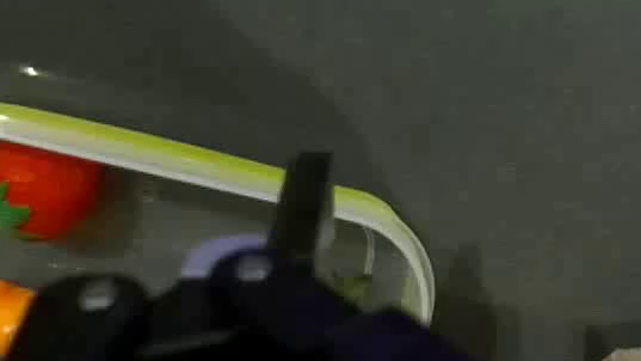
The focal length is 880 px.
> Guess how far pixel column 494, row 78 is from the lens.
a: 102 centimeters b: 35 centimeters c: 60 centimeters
b
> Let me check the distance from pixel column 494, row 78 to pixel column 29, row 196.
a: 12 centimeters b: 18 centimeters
b
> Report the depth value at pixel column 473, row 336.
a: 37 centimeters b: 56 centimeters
a
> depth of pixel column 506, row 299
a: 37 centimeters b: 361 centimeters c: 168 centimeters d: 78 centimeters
a
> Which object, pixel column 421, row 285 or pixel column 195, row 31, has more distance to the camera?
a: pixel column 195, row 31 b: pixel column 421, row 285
a
